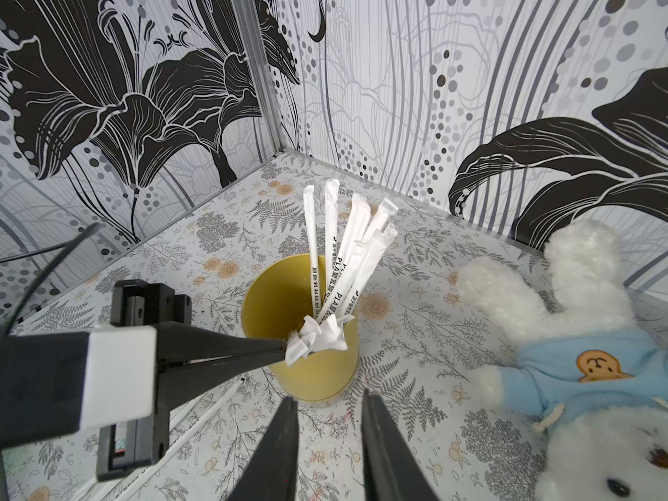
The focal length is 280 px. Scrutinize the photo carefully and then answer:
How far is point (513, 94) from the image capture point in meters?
0.408

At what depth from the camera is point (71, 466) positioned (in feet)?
1.120

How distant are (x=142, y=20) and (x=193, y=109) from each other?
0.530 feet

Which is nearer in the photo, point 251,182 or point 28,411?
point 28,411

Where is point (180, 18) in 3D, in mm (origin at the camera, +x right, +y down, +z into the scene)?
(-308, -432, 557)

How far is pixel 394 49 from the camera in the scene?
483 millimetres

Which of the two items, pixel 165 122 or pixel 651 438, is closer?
pixel 651 438

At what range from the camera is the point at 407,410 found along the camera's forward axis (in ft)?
1.130

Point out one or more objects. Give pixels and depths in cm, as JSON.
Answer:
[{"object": "yellow storage container", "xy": [310, 372], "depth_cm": 26.6}, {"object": "table", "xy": [411, 347], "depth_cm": 39.4}]

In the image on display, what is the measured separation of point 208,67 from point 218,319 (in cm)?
52.9

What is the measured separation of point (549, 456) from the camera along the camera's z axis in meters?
0.275

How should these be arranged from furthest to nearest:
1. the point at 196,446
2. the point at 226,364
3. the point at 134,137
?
the point at 134,137
the point at 196,446
the point at 226,364

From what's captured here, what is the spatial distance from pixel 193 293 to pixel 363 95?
0.486 meters

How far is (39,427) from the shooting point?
0.273 feet

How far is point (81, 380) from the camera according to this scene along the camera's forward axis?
0.091 m

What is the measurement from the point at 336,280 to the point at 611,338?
0.895 feet

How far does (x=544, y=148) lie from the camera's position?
0.418 m

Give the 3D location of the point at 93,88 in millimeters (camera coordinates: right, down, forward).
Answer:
(-437, -274, 503)
